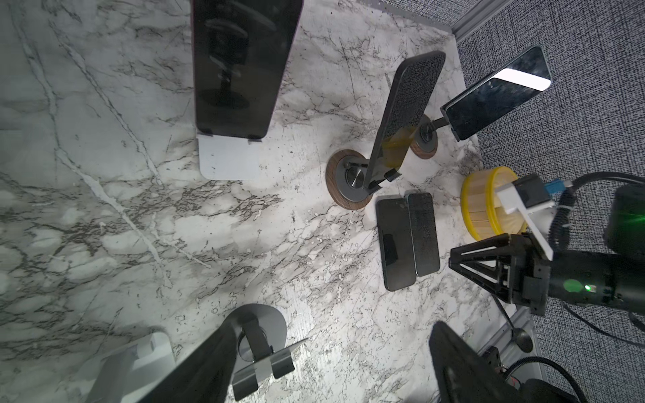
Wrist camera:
1. Okay, the spot at pixel <239, 351> versus the spot at pixel <299, 355>: which one's closer to the camera? Answer in JSON.
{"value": "spot at pixel <239, 351>"}
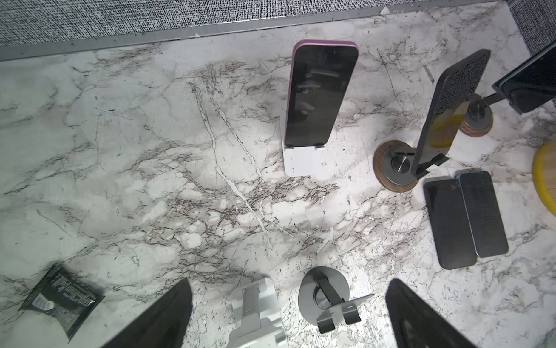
2. Okay, the spot at pixel <215, 29> versus the spot at pixel <139, 179>: which one's closer to the camera? Answer in JSON.
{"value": "spot at pixel <139, 179>"}
